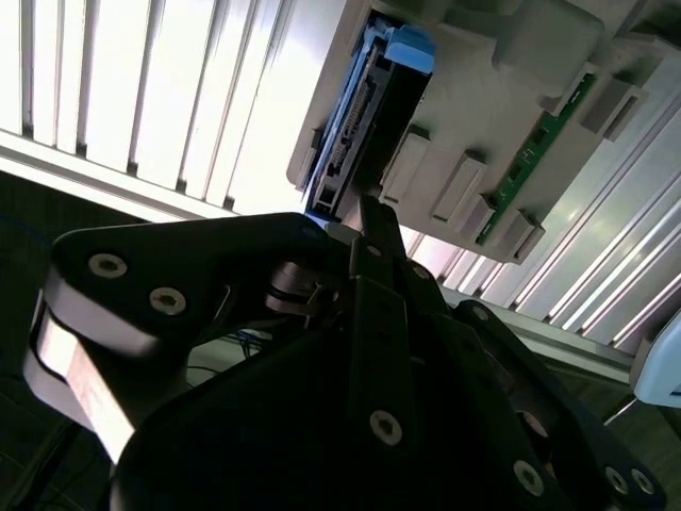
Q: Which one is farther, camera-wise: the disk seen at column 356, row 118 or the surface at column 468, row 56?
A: the surface at column 468, row 56
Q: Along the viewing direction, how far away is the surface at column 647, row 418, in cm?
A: about 173.4 centimetres
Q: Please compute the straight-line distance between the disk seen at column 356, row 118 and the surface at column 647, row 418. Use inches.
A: about 85.0 inches
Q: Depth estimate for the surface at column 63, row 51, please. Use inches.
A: about 11.4 inches
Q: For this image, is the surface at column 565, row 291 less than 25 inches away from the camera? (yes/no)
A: yes
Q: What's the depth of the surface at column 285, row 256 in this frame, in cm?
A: about 10.9 centimetres
